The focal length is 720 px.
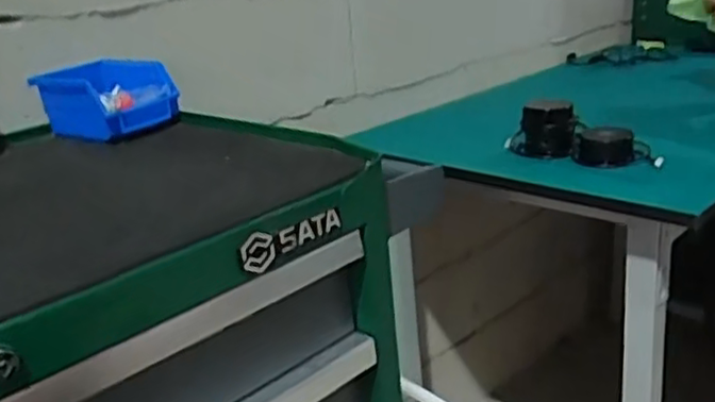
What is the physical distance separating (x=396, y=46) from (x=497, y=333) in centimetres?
74.7

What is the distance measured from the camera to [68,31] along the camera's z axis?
0.92 metres

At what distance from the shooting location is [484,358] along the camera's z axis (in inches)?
69.14

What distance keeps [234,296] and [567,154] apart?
2.176 ft

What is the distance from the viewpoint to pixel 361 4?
51.84 inches

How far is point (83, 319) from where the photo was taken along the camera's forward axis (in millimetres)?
462

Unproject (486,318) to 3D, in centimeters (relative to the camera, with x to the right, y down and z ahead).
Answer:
(30.6, 27.8, 171.1)

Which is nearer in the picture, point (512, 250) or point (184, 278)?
point (184, 278)

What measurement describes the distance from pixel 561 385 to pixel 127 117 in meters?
1.36

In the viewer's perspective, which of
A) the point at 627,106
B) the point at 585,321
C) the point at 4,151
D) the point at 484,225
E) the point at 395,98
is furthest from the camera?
the point at 585,321

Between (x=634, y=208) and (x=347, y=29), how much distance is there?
649 millimetres

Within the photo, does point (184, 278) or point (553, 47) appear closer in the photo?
point (184, 278)

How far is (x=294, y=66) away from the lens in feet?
3.99

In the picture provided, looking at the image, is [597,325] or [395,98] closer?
[395,98]

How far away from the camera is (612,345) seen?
1793 mm

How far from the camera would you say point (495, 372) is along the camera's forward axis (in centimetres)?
177.8

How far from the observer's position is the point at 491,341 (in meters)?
1.75

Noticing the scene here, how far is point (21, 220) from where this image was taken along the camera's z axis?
1.869ft

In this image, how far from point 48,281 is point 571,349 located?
60.70 inches

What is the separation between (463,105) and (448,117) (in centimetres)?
6.8

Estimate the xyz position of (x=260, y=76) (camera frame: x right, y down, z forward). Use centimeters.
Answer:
(-16.2, -20.8, 120.4)

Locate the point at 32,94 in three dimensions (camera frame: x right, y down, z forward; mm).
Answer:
(-405, -133, 901)

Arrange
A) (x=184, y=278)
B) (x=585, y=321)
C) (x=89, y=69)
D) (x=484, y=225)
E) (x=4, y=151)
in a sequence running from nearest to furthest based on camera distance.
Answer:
(x=184, y=278) → (x=4, y=151) → (x=89, y=69) → (x=484, y=225) → (x=585, y=321)
